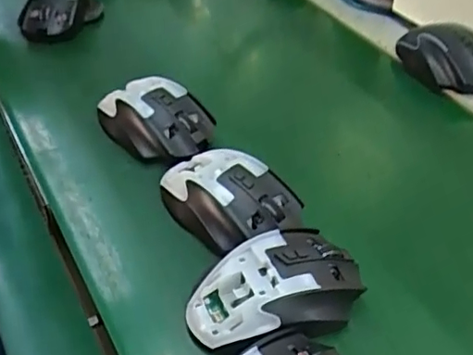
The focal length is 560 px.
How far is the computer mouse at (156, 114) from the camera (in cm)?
48.0
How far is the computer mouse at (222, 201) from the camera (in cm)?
41.2
